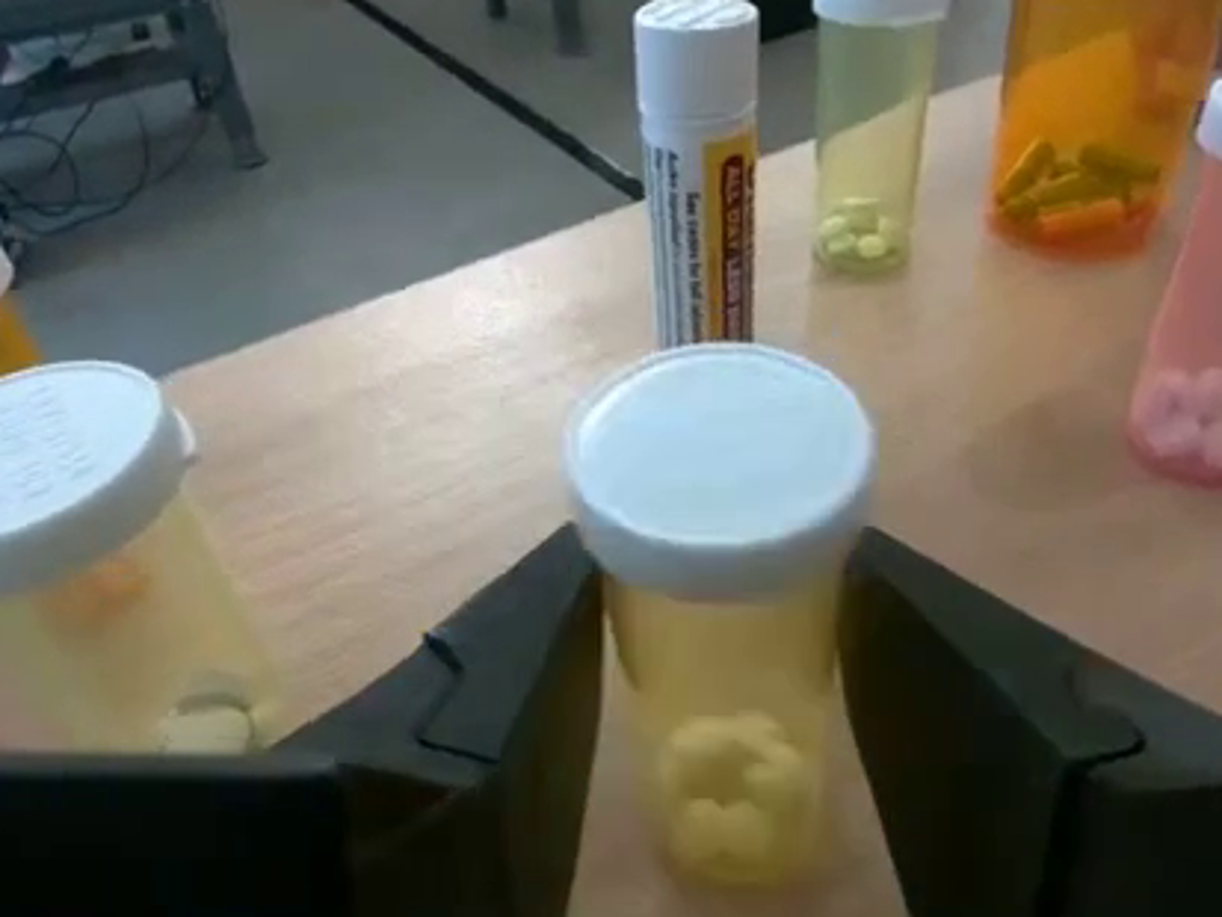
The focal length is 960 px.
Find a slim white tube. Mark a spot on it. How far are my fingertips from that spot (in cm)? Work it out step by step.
Where the fingertips would meet: at (737, 571), depth ≈ 11.0 cm
Slim white tube: at (696, 161), depth ≈ 14.8 cm
Ahead = object depth - fingertip depth = 14.8 - 11.0 = 3.8 cm
Right of the fingertips ≈ -0.3 cm
Down from the fingertips ≈ -5.7 cm
Total distance = √(ahead² + right² + down²) = √(3.8² + (-0.3)² + (-5.7)²) = 6.9 cm
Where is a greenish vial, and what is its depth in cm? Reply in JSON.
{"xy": [883, 105], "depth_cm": 19.8}
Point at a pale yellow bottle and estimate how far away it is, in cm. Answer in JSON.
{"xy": [714, 601], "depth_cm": 8.2}
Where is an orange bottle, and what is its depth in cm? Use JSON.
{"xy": [1125, 57], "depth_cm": 19.0}
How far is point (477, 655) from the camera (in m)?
0.07
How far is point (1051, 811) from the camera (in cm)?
6.3
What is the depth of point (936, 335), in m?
0.20
